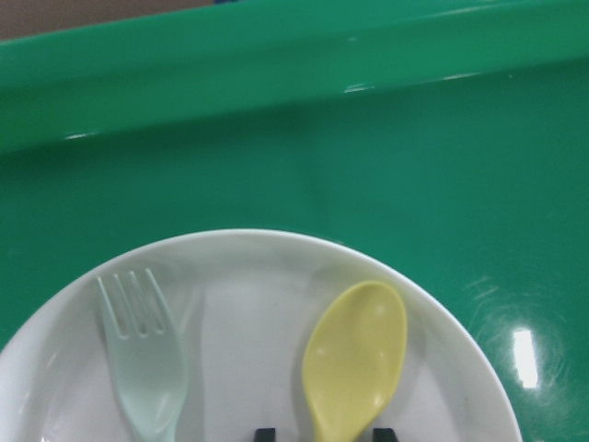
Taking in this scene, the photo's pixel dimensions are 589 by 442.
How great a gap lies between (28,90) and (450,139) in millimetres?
136

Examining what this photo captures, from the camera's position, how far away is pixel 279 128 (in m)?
0.151

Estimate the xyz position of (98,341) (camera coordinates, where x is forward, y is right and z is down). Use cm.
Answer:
(14.2, -6.5, 3.9)

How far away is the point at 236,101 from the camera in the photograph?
14.4cm

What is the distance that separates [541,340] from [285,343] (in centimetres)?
9.3

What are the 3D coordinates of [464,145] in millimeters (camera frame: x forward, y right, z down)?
(153, 61, -28)

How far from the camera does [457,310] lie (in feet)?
0.505

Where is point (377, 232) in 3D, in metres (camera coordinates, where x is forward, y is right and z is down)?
(0.153, 0.030, 0.003)

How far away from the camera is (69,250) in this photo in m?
0.150

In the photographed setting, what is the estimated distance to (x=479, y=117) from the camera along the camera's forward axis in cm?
15.3

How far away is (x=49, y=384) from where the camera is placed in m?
0.141

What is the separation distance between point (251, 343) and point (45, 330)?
65mm

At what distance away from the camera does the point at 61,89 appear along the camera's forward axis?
0.123 m

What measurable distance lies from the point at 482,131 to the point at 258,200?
3.32 inches

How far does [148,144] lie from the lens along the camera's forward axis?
0.488 feet

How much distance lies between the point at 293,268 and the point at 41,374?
9.0cm

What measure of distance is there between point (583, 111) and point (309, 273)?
0.378 feet

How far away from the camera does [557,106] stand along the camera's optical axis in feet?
0.504
